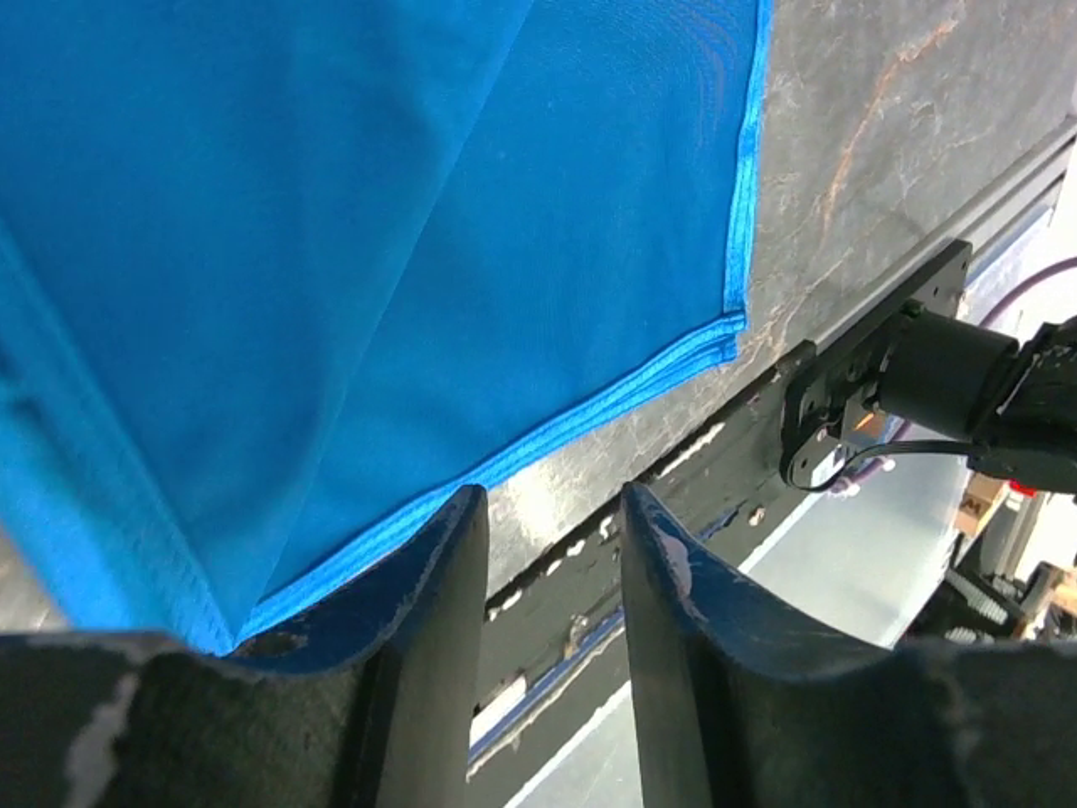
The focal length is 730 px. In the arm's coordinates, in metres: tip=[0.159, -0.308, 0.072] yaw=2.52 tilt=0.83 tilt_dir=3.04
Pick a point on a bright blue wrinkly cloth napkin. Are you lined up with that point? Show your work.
Bright blue wrinkly cloth napkin: pixel (283, 251)
Where the gripper would land if lowered vertically: (388, 397)
Offset right in the picture ≈ -0.020 m
Offset up in the picture ≈ 0.043 m
Picture right, in the arm's axes = (cos(yaw), sin(yaw)) = (cos(2.52), sin(2.52)) = (-0.813, 0.582)
Picture up, in the arm's axes = (-sin(yaw), cos(yaw)) = (-0.582, -0.813)
Move = offset right * picture right + offset up * picture up = -0.020 * (-0.813, 0.582) + 0.043 * (-0.582, -0.813) = (-0.009, -0.047) m
Target = tip + move = (0.159, -0.308) + (-0.009, -0.047) = (0.150, -0.355) m
Length of the move = sqrt((-0.009)^2 + (-0.047)^2) = 0.048 m
Lined up (within 0.02 m)? 0.048 >= 0.02, so no
